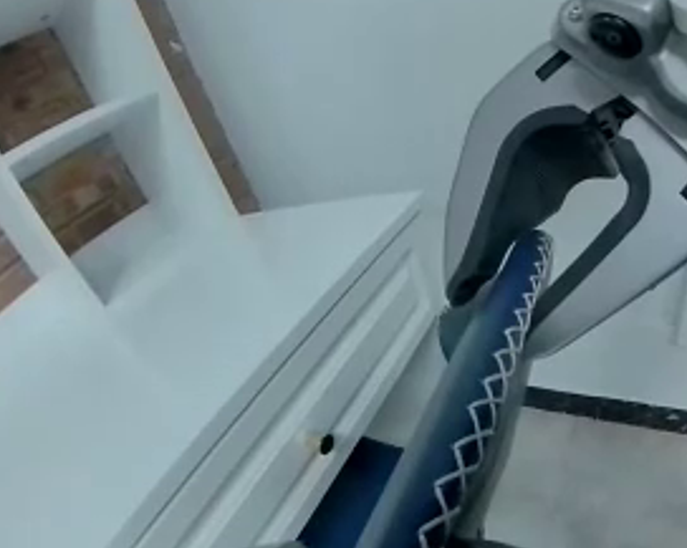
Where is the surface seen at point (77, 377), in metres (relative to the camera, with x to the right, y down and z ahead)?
(-0.306, 0.104, 0.377)

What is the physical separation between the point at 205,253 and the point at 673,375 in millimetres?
989

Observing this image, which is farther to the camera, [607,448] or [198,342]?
[607,448]

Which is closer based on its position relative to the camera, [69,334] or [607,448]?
[69,334]

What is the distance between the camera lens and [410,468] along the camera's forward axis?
0.102 meters

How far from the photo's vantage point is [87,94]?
0.732m

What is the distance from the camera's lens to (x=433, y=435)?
108 millimetres

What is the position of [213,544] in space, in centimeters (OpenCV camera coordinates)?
(-10.1, 19.4, 22.8)

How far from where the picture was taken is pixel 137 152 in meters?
0.703

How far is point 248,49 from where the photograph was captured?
0.862 meters

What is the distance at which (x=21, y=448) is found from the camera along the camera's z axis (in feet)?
0.994

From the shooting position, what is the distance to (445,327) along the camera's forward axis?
171 millimetres

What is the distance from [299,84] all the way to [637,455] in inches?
47.44

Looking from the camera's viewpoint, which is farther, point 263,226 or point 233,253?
point 263,226

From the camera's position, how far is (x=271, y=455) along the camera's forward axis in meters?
0.283

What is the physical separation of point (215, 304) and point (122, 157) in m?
0.622

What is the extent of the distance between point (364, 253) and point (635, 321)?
0.673 m

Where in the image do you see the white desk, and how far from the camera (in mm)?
[71, 450], 268 mm
